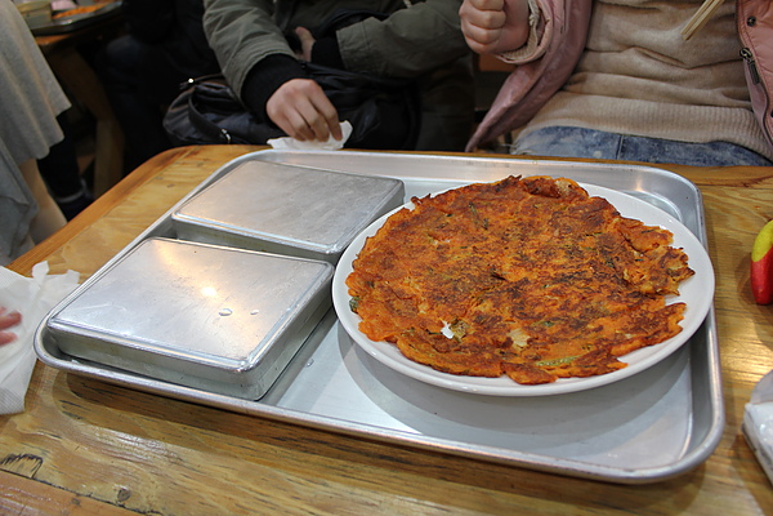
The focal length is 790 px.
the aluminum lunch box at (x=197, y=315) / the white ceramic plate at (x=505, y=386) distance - 23.4 cm
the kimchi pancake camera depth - 59.1 cm
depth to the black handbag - 102.1 cm
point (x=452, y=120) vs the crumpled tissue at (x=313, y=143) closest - The crumpled tissue at (x=313, y=143)
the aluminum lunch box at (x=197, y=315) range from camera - 58.2 cm
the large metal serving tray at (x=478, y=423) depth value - 51.8 cm
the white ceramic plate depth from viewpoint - 50.0 cm
